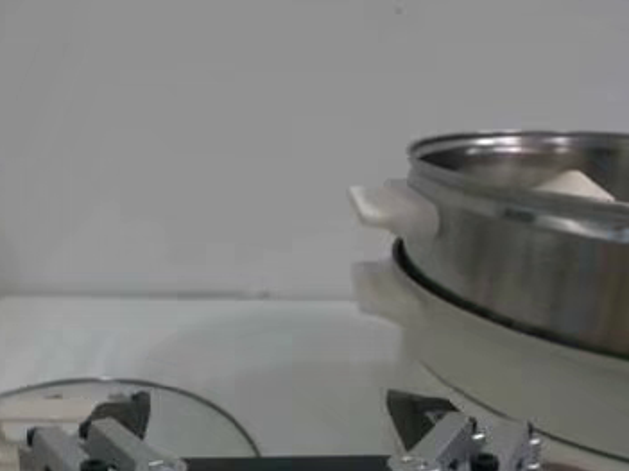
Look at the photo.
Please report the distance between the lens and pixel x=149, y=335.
Roughly 596 mm.

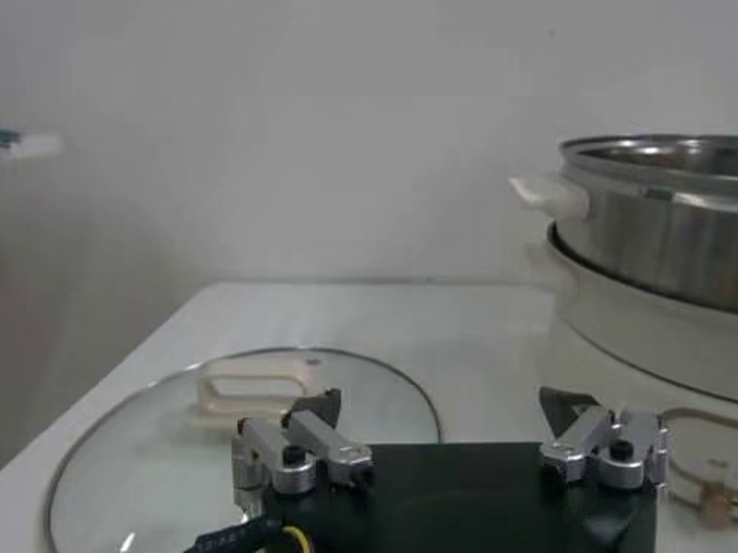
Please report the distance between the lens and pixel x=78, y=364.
Roughly 818 mm.

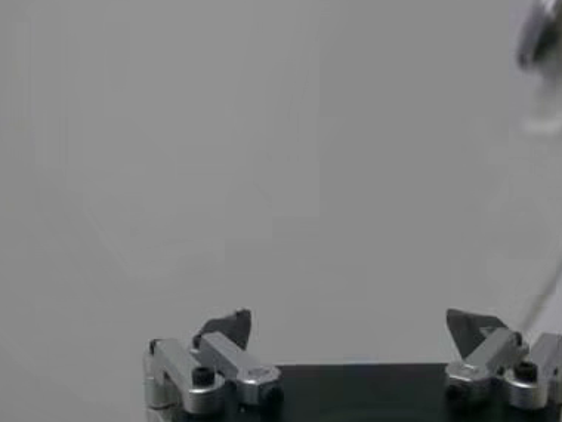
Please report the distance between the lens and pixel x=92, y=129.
Roughly 699 mm.

